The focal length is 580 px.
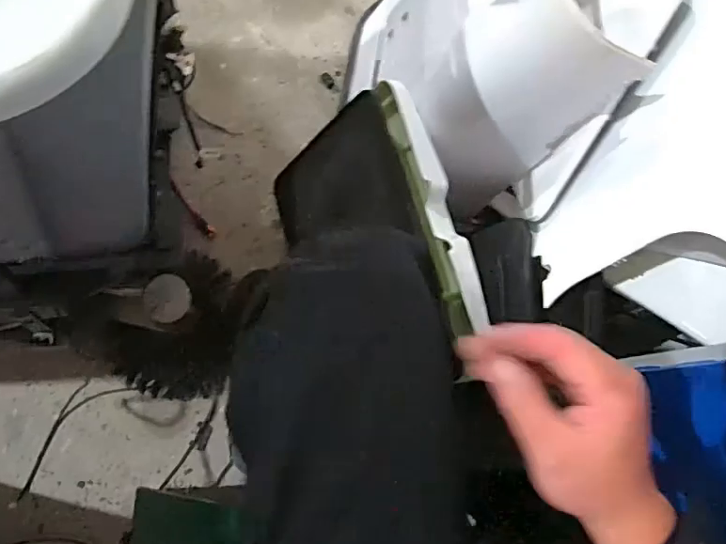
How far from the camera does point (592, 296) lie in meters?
0.589

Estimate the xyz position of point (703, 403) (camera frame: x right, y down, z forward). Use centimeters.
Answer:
(31.7, 12.4, 46.9)

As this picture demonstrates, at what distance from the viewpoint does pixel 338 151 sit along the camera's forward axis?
2.301ft

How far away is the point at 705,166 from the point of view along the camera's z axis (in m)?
0.435

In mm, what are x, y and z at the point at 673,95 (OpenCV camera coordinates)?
(292, -174, 482)

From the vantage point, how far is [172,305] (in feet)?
2.185

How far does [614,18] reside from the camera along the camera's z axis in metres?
0.540

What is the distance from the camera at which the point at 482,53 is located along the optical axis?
54.3cm

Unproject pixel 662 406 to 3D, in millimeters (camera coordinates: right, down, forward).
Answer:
(306, 140, 532)

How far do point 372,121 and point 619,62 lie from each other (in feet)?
0.963

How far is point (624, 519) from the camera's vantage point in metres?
0.256

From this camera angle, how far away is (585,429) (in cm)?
25.5

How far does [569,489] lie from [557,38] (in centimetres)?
37.4

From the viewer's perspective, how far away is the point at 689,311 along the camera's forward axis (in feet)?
1.833
